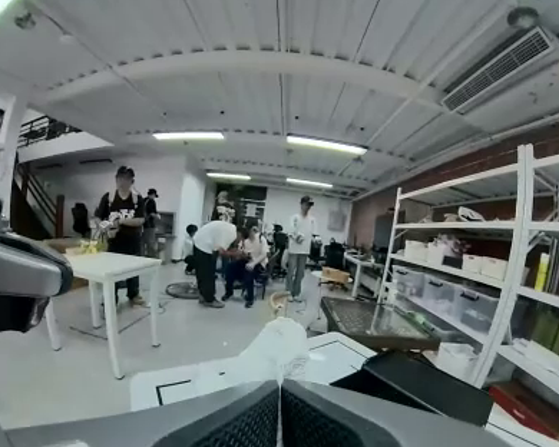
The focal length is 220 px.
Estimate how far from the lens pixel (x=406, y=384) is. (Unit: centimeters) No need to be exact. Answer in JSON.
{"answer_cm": 29}
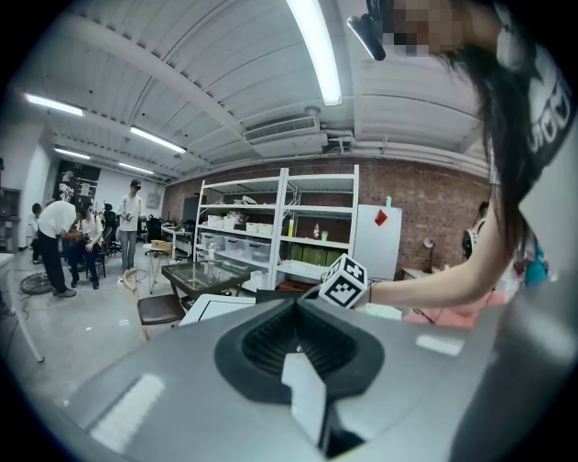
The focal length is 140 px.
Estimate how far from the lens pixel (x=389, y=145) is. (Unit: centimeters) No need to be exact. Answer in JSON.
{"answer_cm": 158}
